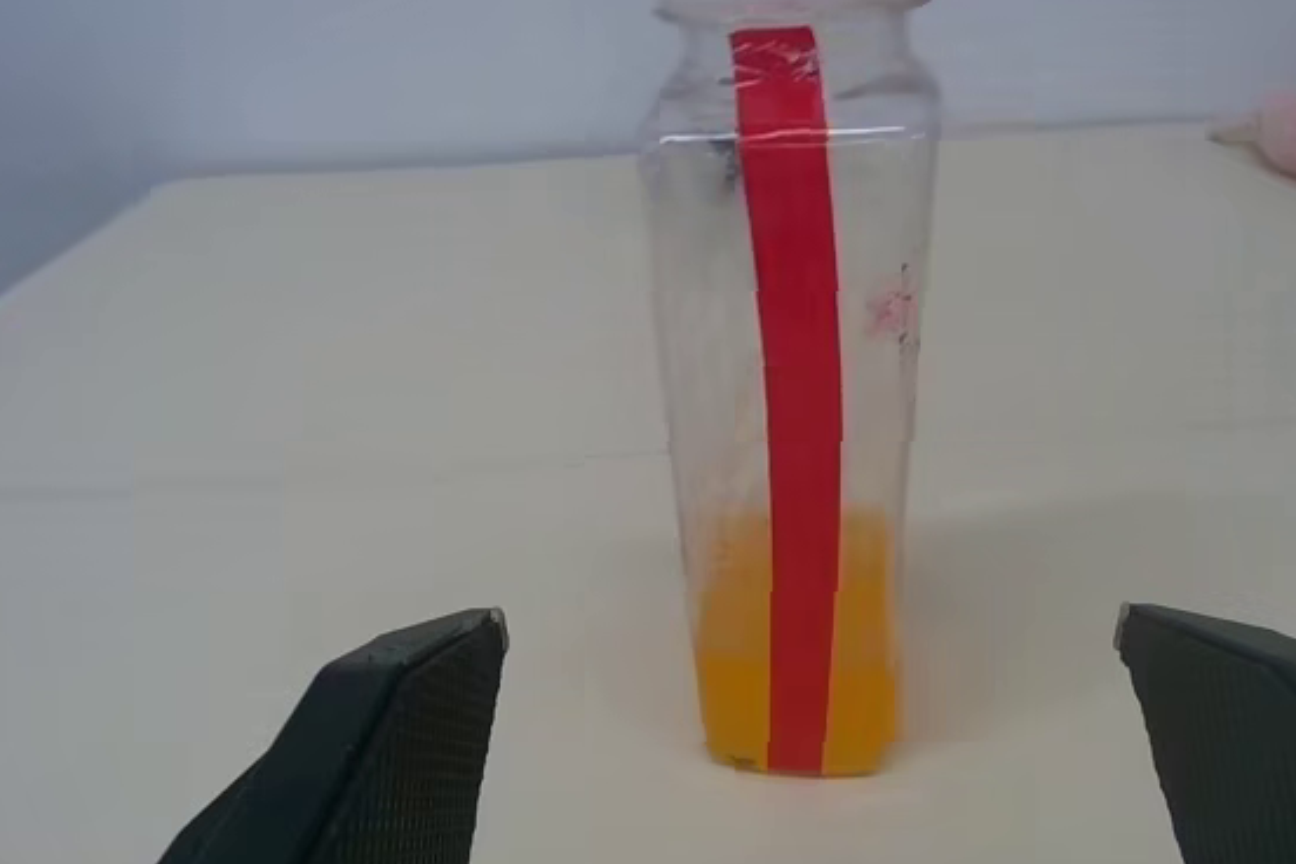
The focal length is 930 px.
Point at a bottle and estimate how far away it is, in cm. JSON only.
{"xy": [790, 142], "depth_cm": 12.7}
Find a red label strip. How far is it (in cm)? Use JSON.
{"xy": [778, 85], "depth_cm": 12.8}
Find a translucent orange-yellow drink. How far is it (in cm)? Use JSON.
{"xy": [731, 637], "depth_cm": 18.0}
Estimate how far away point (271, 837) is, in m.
0.06
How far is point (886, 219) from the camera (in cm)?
13.4
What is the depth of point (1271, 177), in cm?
49.7
